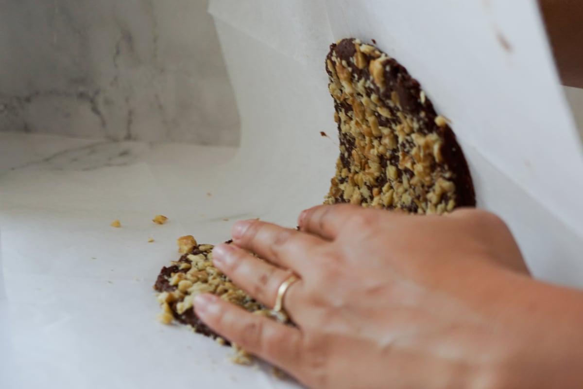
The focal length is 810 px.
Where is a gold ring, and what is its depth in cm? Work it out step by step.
Position in the image: (280, 298)
Endpoints: (277, 320), (292, 274)
Apparent span = √((292 - 277)² + (320 - 274)²) = 48 px
Actual span ≈ 2.0 cm
Distance from the camera = focal length · actual span / apparent span = 810 · 2.0 / 48 = 33.8 cm
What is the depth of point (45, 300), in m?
0.388
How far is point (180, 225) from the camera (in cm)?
49.5
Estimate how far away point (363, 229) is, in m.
0.325
